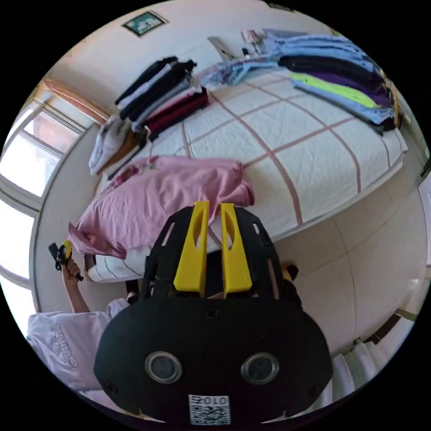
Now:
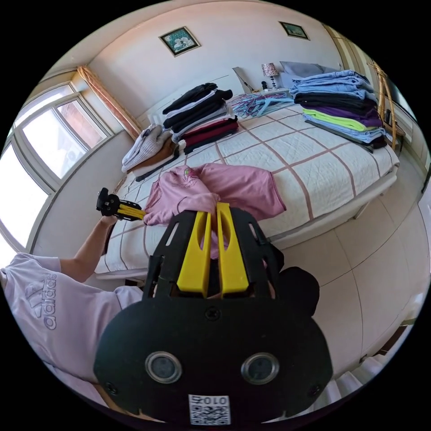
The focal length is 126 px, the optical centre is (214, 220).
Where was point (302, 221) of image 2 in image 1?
[286, 227]
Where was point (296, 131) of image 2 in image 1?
[281, 100]
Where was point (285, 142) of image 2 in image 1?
[267, 115]
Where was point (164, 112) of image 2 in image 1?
[116, 103]
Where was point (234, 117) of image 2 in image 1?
[201, 90]
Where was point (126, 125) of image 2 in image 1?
[95, 117]
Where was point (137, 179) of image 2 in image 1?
[108, 178]
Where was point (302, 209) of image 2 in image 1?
[287, 214]
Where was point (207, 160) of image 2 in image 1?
[171, 149]
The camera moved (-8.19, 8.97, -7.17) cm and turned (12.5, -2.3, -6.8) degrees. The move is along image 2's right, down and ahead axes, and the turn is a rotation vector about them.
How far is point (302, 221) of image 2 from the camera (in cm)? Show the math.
In image 1: (286, 227)
Lens distortion: too large to triangulate
Estimated depth ≈ 31.3 cm
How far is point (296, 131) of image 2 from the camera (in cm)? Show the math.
In image 1: (281, 100)
Lens distortion: too large to triangulate
Estimated depth ≈ 40.6 cm
